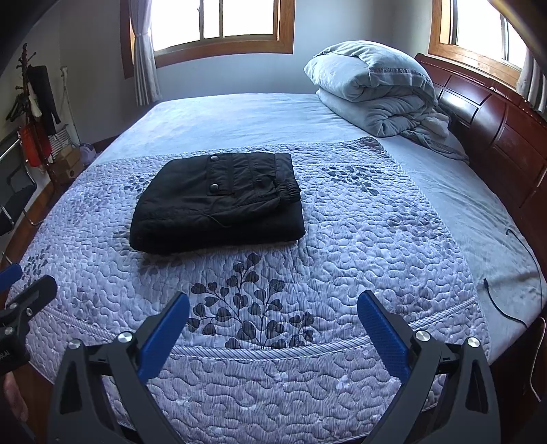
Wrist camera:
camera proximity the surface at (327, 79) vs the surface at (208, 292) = The surface at (208, 292)
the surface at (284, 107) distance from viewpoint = 102.0 cm
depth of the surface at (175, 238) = 32.1 cm
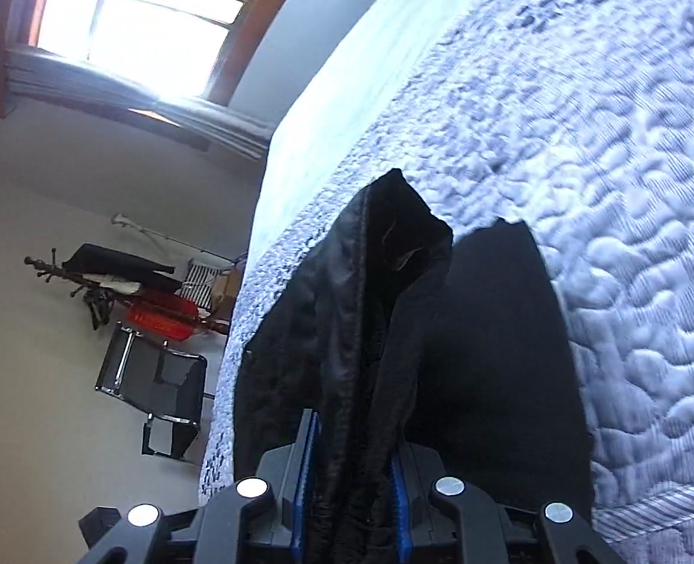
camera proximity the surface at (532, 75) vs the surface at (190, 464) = The surface at (532, 75)
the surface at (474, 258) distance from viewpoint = 18.0 cm
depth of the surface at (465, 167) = 30.5 cm
